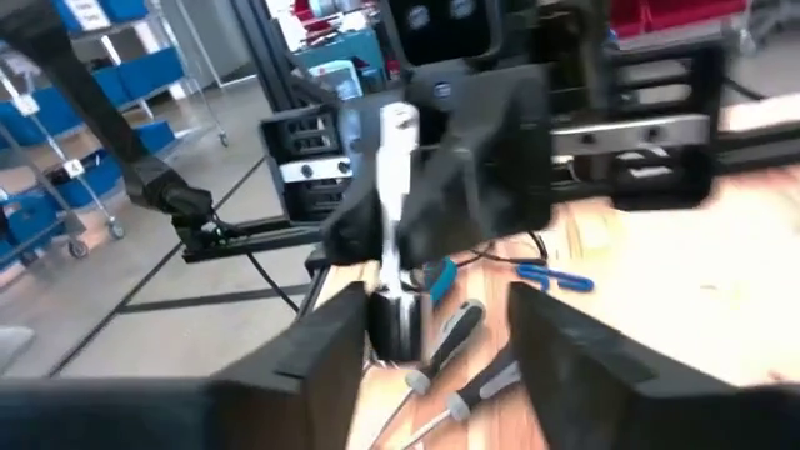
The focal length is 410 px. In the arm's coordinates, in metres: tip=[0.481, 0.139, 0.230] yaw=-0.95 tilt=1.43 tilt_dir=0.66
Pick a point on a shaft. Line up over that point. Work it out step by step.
Shaft: pixel (398, 163)
Where the gripper would land: (440, 296)
Gap right in the picture ~ -0.002 m
Gap up in the picture ~ 0.026 m
Picture right, in the arm's axes = (cos(yaw), sin(yaw)) = (cos(-0.95), sin(-0.95)) = (0.582, -0.813)
Picture up, in the arm's axes = (-sin(yaw), cos(yaw)) = (0.813, 0.582)
Move = gap right * picture right + gap up * picture up = -0.002 * (0.582, -0.813) + 0.026 * (0.813, 0.582) = (0.020, 0.017) m
Goal = tip + move = (0.481, 0.139) + (0.020, 0.017) = (0.501, 0.156) m
Distance to move = sqrt(0.020**2 + 0.017**2) = 0.026 m
Lined up before the move (within 0.02 m)? 0.026 >= 0.02, so no
